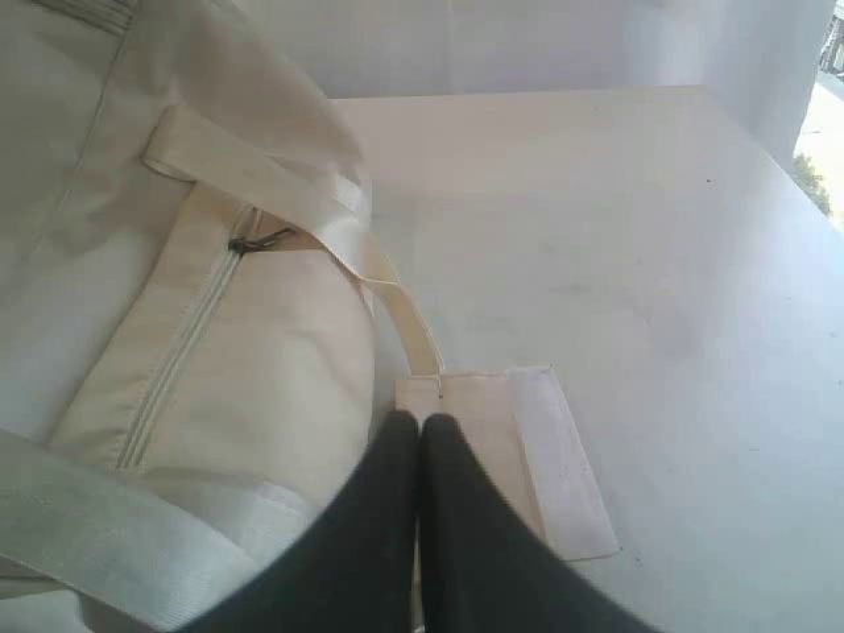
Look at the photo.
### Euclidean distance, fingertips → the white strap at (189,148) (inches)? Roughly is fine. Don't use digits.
eleven inches

